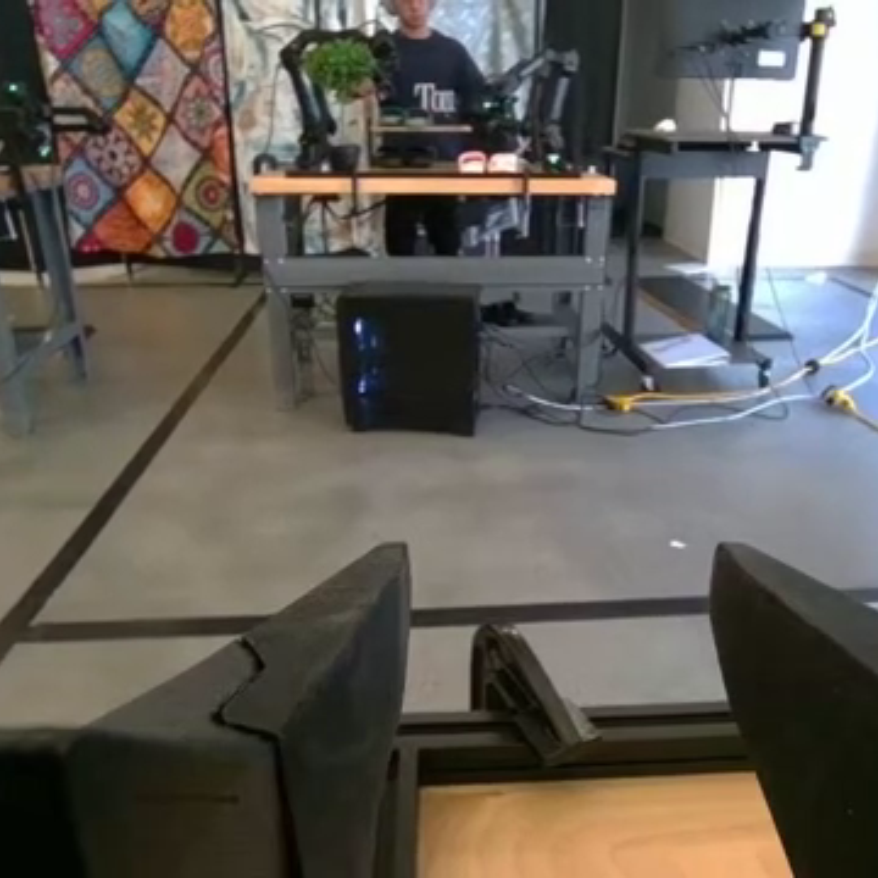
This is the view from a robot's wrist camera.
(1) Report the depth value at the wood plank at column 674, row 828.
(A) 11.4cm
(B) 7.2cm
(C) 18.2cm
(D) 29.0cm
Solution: (D) 29.0cm
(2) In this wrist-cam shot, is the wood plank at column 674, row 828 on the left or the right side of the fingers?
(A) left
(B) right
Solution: (B) right
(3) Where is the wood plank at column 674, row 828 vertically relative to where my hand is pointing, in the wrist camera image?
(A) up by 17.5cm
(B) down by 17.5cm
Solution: (B) down by 17.5cm
